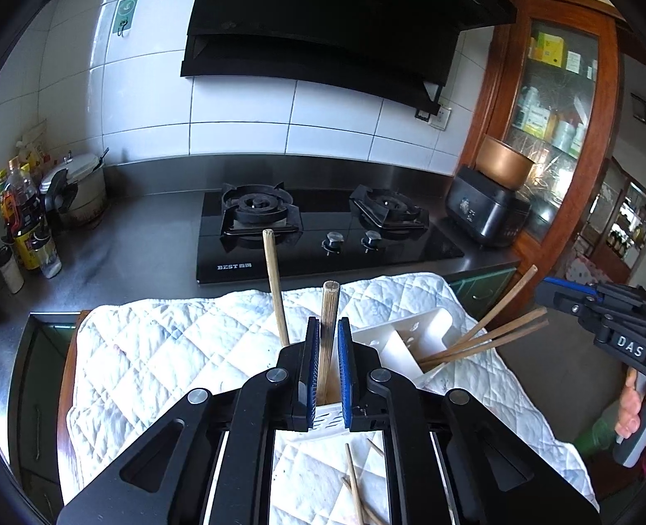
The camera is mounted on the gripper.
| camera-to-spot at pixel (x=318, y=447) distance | 9.7 in |
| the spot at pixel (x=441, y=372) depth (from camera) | 14.0 in |
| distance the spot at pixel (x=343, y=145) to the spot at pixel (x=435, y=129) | 17.3 in |
